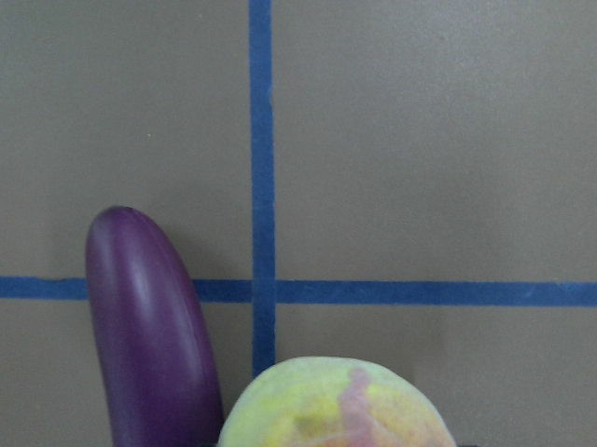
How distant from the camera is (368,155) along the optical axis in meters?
0.184

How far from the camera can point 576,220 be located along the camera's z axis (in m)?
0.177

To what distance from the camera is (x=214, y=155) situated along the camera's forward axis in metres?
0.189

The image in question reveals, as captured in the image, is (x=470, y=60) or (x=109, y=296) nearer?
(x=109, y=296)

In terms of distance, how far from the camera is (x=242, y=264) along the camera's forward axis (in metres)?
0.186

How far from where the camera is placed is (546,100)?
180mm

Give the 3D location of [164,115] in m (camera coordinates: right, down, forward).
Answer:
(-0.060, -0.047, 0.191)

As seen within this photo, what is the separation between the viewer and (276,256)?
0.185m

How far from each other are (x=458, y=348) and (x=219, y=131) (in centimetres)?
13.7

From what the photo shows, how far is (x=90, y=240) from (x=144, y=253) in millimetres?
28

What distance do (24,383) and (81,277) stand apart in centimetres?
5.4

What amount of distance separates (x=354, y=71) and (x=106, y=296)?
5.33 inches

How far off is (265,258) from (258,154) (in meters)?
0.046

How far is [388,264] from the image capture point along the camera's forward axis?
0.182 meters

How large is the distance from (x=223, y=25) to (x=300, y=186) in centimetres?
8.0

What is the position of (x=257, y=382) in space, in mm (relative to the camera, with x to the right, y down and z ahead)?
(-14, 55, 148)

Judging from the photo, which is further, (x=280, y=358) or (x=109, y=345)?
(x=280, y=358)

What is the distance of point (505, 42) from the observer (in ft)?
0.597

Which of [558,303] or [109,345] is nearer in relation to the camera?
[109,345]

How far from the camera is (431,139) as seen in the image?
183 mm

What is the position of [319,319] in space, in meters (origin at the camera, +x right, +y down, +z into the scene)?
(0.009, 0.042, 0.183)
